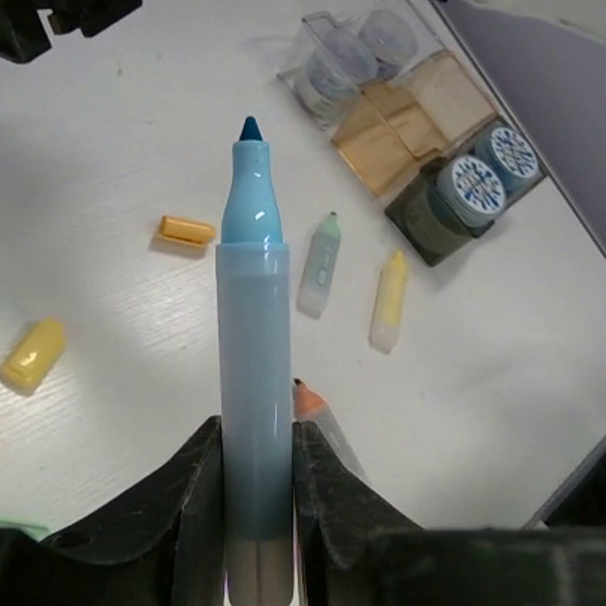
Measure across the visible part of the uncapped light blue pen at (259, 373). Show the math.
Actual span ~ 1.4 cm
Opposite edges: (221, 374), (291, 373)
Span in the image = sqrt((291 - 221)**2 + (374 - 373)**2) = 70 px
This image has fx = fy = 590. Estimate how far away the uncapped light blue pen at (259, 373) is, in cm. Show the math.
Distance from the camera = focal length * actual span / span in the image = 590 * 1.4 / 70 = 11.8 cm
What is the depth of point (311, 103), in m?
0.545
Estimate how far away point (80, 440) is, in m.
0.365
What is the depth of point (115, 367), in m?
0.391
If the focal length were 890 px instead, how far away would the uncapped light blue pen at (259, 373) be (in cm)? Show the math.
Distance from the camera = focal length * actual span / span in the image = 890 * 1.4 / 70 = 17.8 cm
